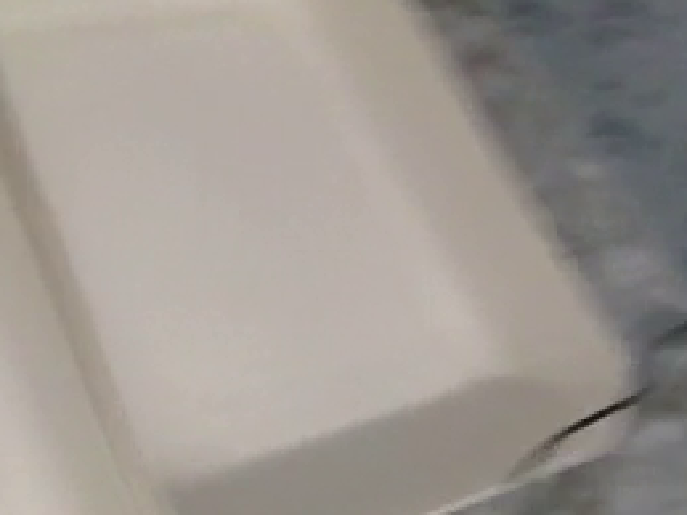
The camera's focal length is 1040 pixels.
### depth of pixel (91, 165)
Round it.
55 centimeters

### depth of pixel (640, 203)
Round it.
79 centimeters

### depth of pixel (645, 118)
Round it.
77 centimeters

